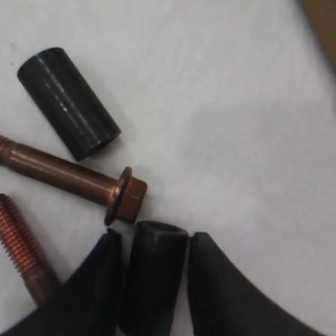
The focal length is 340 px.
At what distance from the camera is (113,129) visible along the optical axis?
0.106 meters

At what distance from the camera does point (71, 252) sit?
120 mm

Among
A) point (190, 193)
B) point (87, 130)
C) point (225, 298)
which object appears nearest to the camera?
point (225, 298)

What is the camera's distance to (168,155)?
124mm

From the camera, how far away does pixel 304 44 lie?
130 millimetres

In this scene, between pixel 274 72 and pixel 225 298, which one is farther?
pixel 274 72

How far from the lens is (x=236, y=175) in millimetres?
128

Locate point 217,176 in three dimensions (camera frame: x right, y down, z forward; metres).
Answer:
(0.018, 0.003, 0.127)

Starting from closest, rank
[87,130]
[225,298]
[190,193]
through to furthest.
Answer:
[225,298]
[87,130]
[190,193]

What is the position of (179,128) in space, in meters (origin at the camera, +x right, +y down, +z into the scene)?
(0.004, -0.014, 0.124)

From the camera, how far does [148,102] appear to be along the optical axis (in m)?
0.122

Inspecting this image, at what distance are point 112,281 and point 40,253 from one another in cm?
3.1

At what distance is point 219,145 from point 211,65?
0.030 m

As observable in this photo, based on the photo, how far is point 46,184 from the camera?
0.118 m

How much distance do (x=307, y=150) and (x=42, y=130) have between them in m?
0.097

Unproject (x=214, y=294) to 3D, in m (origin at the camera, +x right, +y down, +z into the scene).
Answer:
(0.011, 0.030, 0.083)

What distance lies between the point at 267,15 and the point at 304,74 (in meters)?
0.026

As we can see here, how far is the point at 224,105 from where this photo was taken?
0.126 m

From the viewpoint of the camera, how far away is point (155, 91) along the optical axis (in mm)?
123

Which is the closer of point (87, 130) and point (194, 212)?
point (87, 130)

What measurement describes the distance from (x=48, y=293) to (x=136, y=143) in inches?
2.22

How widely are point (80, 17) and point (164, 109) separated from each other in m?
0.044
